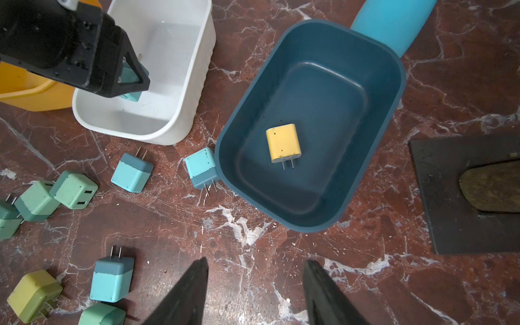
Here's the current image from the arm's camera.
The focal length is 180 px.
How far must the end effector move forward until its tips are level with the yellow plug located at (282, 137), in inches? The approach-axis offset between the TCP and the yellow plug located at (282, 137) is 7.1in.
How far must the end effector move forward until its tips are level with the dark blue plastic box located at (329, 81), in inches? The approach-axis offset between the TCP and the dark blue plastic box located at (329, 81) is 10.1in.
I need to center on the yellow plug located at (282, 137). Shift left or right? To line up with the yellow plug located at (282, 137), the gripper must shift right.
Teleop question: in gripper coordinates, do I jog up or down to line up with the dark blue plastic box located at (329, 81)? In the tool frame, the vertical direction toward the dark blue plastic box located at (329, 81) is up.
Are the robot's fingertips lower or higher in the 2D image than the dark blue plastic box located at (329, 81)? In the 2D image, the robot's fingertips appear lower than the dark blue plastic box located at (329, 81).
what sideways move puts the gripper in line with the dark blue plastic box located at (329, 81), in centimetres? The sideways correction needed to align the end effector with the dark blue plastic box located at (329, 81) is 11.8cm right.
